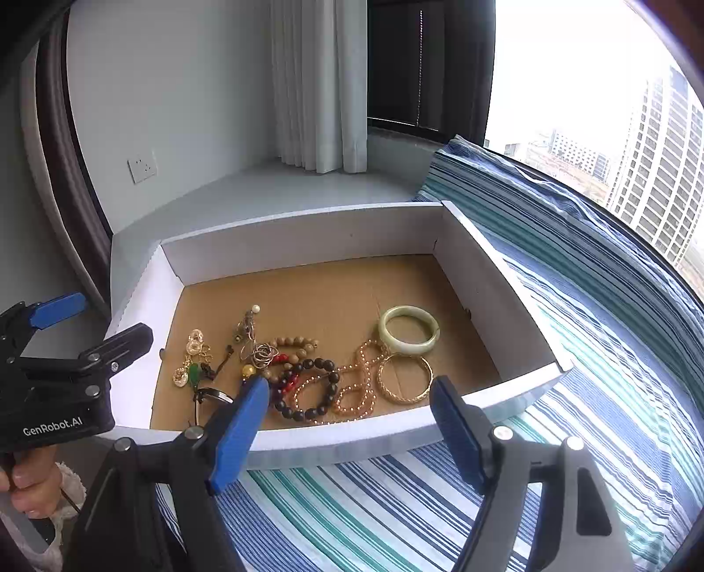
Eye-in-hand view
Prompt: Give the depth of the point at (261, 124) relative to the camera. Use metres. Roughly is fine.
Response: 0.77

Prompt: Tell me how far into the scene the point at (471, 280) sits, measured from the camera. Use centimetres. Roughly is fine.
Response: 34

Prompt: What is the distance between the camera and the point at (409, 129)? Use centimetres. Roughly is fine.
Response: 69

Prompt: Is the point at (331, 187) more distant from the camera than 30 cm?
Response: yes

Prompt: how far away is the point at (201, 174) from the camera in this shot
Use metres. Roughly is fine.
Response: 0.74

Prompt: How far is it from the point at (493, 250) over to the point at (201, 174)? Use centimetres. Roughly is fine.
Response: 89

